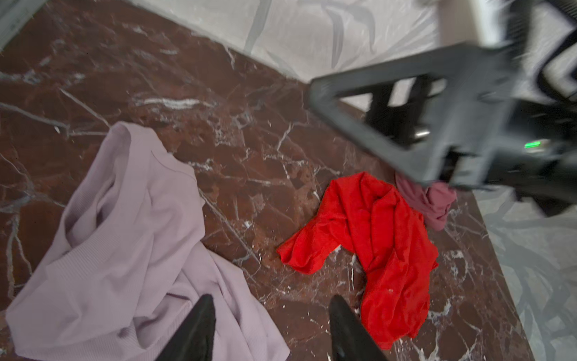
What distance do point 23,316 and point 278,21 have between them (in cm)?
56.5

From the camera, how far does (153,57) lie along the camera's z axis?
1.307 ft

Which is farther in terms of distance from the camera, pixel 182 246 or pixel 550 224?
pixel 550 224

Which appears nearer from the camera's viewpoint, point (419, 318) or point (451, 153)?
point (451, 153)

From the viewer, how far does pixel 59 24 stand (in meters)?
0.338

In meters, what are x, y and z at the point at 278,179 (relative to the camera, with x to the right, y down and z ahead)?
(-0.020, -0.002, 0.430)

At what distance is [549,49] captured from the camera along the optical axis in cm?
55.9

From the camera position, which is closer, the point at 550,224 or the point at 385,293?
the point at 385,293

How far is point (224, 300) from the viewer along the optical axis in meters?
0.294

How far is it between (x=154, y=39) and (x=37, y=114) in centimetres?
22.3

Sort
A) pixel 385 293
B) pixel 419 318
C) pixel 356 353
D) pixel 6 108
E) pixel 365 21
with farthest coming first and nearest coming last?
pixel 365 21 > pixel 419 318 > pixel 385 293 > pixel 6 108 > pixel 356 353

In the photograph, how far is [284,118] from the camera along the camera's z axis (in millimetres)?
500

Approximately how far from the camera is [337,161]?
20.74 inches

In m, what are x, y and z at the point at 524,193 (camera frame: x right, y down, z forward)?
(0.168, 0.008, 0.178)

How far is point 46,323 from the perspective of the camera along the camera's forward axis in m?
0.189

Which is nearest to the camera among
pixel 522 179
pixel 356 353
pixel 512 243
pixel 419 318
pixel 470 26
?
pixel 356 353

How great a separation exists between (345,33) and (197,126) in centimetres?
38.0

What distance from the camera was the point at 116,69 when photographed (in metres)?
0.357

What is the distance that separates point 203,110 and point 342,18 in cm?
34.6

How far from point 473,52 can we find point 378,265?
0.385 meters

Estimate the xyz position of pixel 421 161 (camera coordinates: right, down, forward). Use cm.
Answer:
(6.8, -0.9, 12.5)

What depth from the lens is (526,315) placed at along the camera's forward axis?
25.55 inches

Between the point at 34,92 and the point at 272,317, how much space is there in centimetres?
43.1
